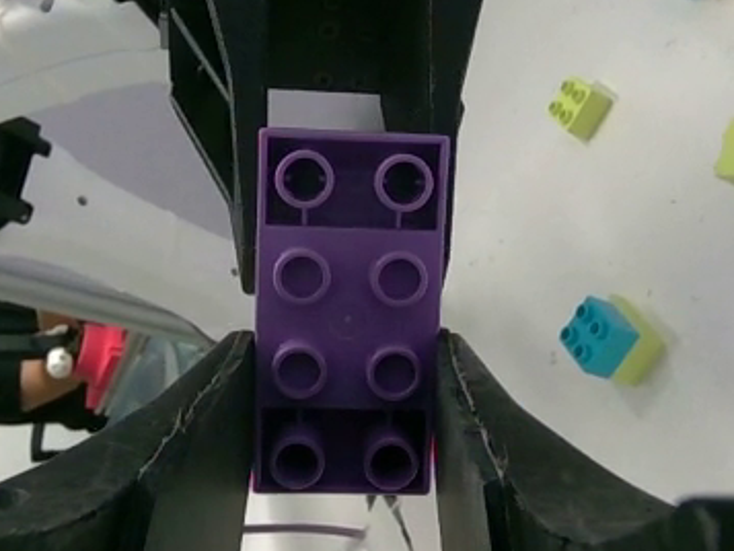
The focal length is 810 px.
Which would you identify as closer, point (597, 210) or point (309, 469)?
point (309, 469)

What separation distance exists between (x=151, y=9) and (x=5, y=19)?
71 mm

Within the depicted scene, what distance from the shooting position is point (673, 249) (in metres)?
0.452

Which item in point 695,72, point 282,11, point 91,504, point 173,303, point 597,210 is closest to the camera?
point 91,504

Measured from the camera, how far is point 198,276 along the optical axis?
1.828 feet

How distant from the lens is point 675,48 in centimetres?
49.2

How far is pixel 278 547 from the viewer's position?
2.632 feet

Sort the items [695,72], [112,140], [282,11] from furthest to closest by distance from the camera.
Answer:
[112,140]
[695,72]
[282,11]

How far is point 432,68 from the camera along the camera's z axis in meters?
0.170

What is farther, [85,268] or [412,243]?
[85,268]

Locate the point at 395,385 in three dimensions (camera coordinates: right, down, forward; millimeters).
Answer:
(5, 18, 135)

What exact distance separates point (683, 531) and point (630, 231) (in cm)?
47.7

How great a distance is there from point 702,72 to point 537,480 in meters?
0.450

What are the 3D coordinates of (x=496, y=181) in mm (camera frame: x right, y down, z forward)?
(102, -74, 631)

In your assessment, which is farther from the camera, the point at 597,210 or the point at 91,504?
the point at 597,210

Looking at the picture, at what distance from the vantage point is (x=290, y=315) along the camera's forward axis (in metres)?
0.132

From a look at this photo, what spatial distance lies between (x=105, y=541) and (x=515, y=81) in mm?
622

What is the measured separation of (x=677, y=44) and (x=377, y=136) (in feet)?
1.382

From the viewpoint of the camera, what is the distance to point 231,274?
1.861 feet

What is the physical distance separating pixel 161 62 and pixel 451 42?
20.2cm

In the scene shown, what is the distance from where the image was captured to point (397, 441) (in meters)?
0.134

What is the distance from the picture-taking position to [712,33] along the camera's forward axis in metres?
0.467

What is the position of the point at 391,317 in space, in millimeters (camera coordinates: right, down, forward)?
(4, 7, 133)
